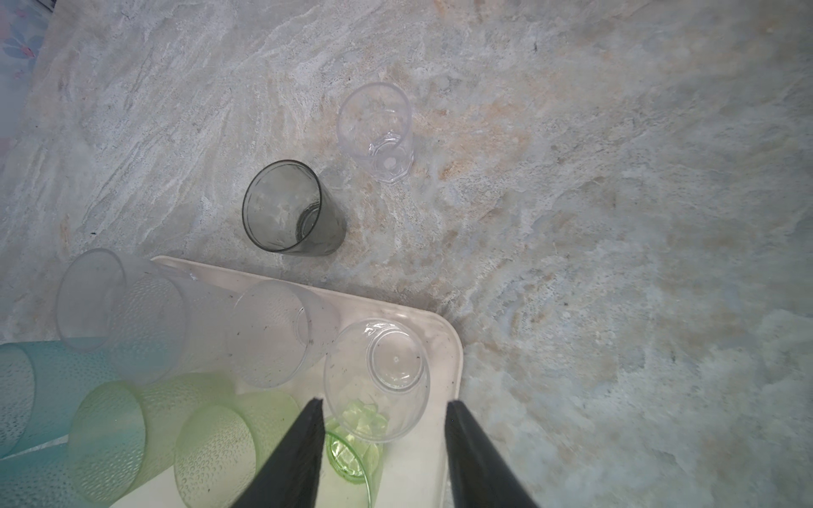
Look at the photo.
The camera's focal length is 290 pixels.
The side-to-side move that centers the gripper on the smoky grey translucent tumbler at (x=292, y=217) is 0.096 m left.
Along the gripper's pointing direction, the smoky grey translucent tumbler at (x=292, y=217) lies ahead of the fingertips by 0.228 m.
